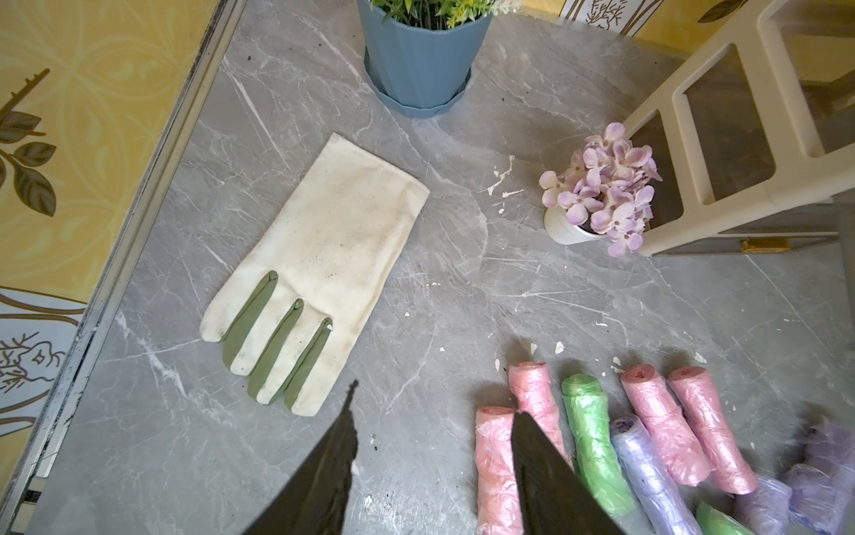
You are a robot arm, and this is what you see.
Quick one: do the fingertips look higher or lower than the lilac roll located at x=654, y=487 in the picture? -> higher
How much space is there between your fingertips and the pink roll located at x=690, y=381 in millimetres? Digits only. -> 335
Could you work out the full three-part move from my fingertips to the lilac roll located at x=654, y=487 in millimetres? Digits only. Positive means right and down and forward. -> [+206, +210, +94]
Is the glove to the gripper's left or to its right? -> left
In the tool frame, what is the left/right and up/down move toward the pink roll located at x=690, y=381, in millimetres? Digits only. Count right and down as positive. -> [+259, +148]
